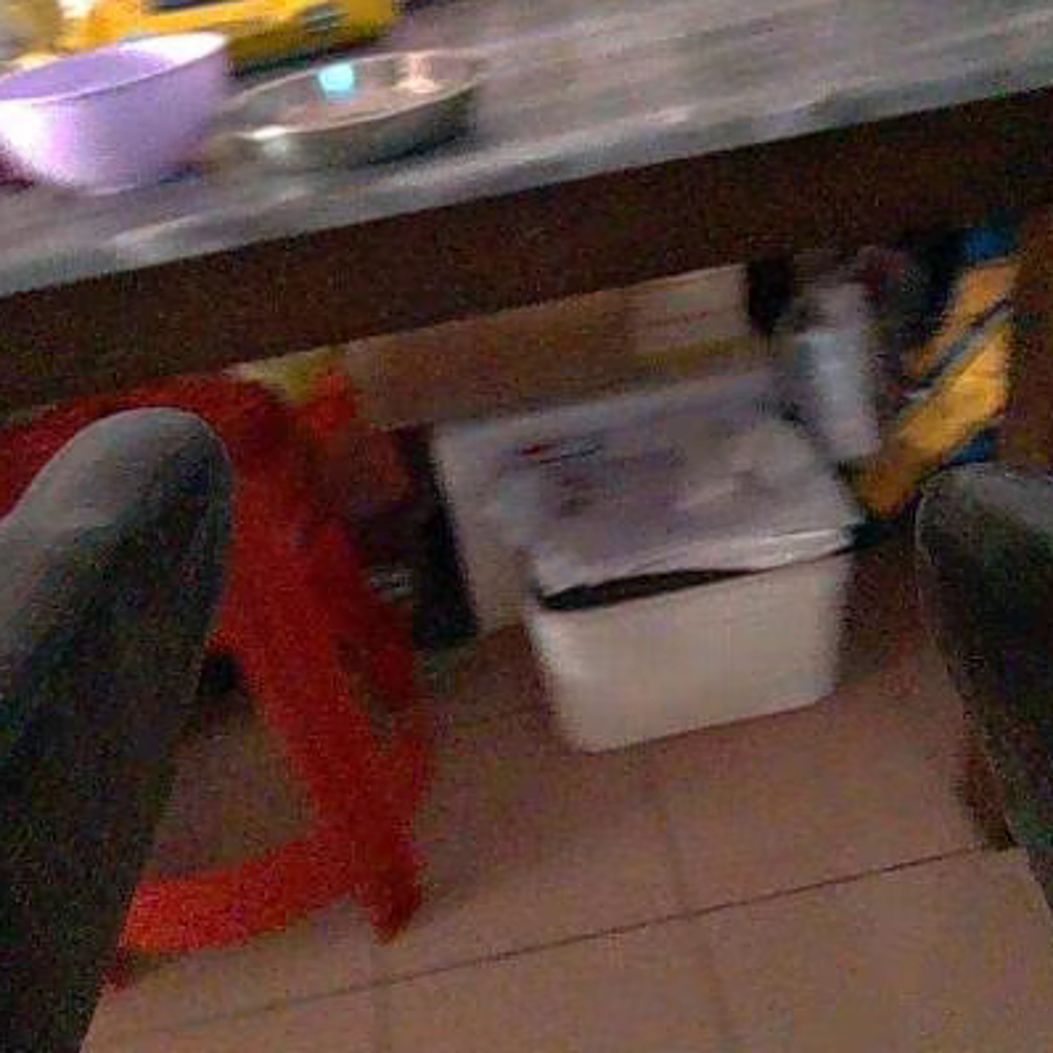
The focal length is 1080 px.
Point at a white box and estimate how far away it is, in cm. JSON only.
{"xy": [612, 662], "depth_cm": 103.4}
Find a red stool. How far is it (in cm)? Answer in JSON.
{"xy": [318, 644], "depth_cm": 84.0}
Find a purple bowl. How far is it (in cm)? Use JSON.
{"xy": [107, 120], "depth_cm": 54.5}
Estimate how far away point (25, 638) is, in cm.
6.7
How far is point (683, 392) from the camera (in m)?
1.11
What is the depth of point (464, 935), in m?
0.94
